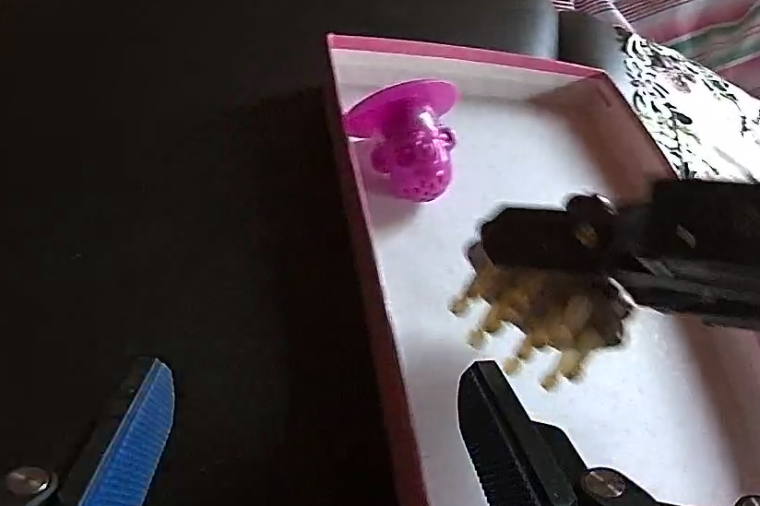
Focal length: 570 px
Is the toy narrow enough for gripper fingers that max out at 0.035 meters? Answer: no
is the box near (383, 311) down or up from the toy in the photo? one word answer Answer: down
